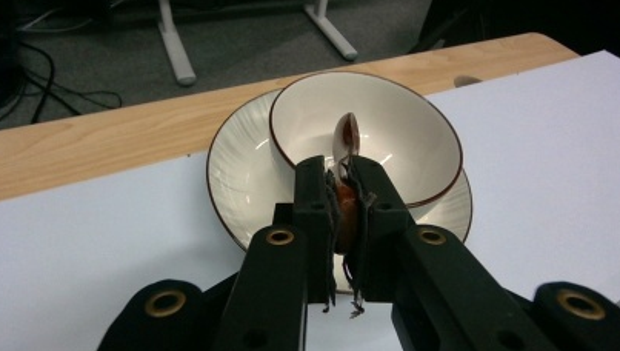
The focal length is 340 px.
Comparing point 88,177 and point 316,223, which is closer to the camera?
point 316,223

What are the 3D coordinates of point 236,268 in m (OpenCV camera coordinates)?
(-0.046, 0.057, 0.206)

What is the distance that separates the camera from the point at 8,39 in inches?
46.12

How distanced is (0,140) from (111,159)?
90 millimetres

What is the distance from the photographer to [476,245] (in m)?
0.241

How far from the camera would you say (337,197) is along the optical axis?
95 mm

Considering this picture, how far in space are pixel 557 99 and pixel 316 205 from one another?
1.391 ft

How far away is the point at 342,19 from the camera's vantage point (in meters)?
1.759

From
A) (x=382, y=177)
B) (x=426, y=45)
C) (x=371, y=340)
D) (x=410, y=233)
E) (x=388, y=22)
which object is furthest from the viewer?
(x=388, y=22)

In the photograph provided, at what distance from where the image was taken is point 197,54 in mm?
1412

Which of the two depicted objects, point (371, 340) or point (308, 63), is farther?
point (308, 63)

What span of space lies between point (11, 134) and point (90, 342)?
0.673 ft

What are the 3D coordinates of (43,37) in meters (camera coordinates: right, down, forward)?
(-1.091, -0.565, 1.338)

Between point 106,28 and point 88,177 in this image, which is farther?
point 106,28

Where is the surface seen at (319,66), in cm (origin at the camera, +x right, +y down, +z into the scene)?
(4.0, -47.9, 147.2)

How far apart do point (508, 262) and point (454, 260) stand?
210 mm

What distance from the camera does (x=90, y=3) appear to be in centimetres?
134.8

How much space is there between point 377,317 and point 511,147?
22.3cm

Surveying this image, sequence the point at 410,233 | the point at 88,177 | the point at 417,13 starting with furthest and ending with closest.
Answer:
1. the point at 417,13
2. the point at 88,177
3. the point at 410,233

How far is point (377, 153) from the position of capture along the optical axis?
0.787 ft

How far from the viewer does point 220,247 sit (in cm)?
21.3

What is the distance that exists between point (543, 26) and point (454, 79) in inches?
38.93

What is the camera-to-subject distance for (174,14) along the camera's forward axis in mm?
1596
